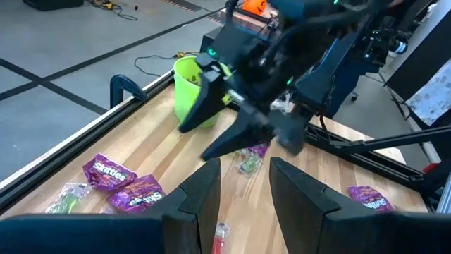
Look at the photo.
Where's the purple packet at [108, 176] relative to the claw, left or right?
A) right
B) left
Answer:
B) left
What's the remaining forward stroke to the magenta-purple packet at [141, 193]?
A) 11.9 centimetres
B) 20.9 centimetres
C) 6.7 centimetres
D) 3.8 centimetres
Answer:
B) 20.9 centimetres
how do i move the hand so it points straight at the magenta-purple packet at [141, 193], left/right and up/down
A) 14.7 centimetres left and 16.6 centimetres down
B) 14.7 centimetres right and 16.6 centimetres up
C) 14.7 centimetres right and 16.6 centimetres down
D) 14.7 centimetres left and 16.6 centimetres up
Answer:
A) 14.7 centimetres left and 16.6 centimetres down
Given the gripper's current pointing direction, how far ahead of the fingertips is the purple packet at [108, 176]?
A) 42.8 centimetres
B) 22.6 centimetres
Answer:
B) 22.6 centimetres
